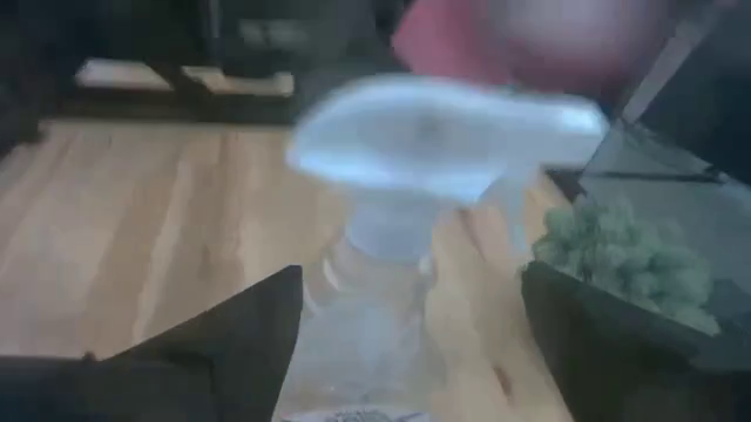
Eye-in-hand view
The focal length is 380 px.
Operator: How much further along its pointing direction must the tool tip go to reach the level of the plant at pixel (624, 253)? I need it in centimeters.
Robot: 16.1 centimeters
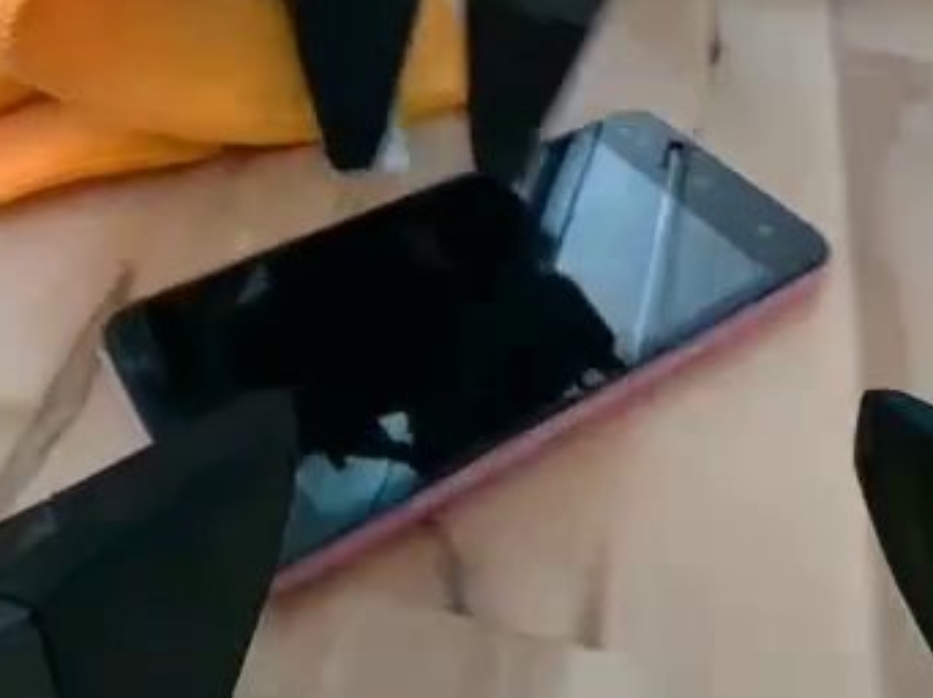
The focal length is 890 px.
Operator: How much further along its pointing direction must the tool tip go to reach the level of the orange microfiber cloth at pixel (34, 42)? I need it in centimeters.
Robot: 9.7 centimeters
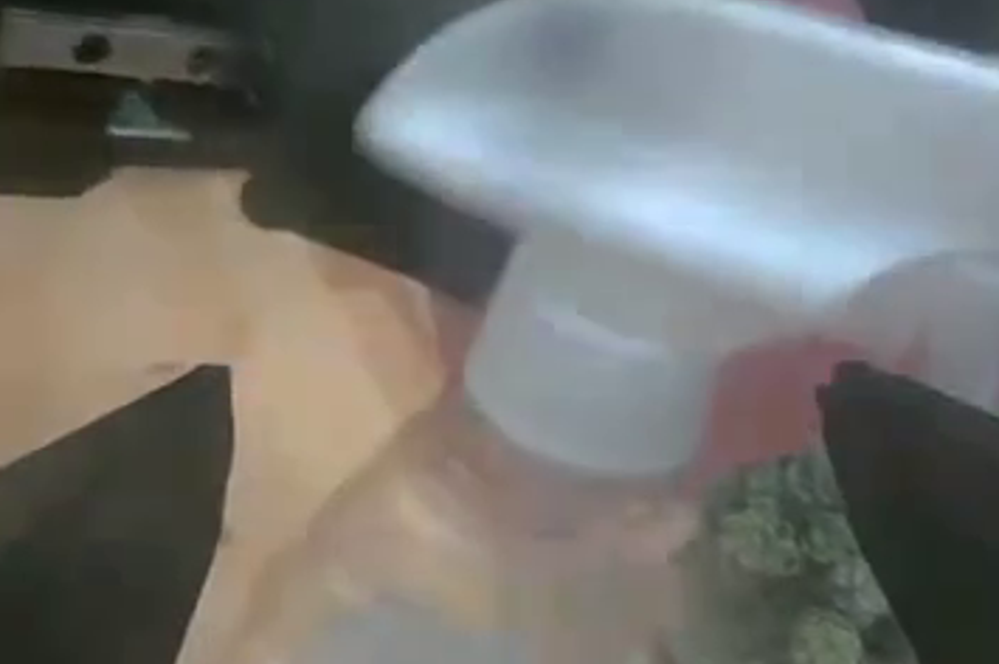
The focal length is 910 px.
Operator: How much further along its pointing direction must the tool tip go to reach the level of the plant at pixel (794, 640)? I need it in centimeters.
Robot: 12.2 centimeters
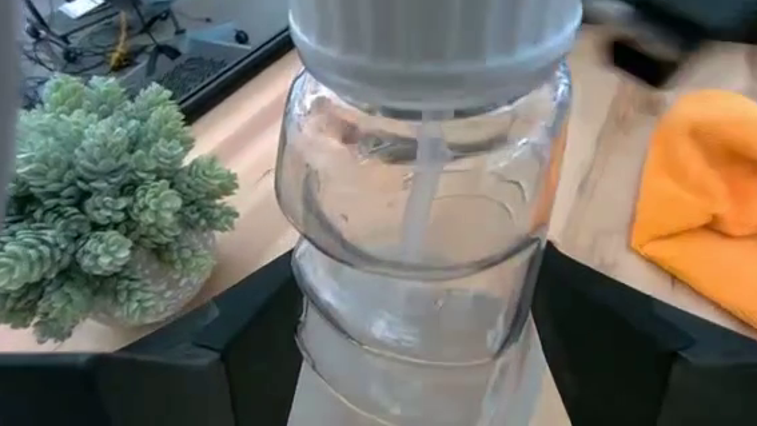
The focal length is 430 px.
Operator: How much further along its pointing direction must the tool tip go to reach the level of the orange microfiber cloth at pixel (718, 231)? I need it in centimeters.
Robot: 13.4 centimeters
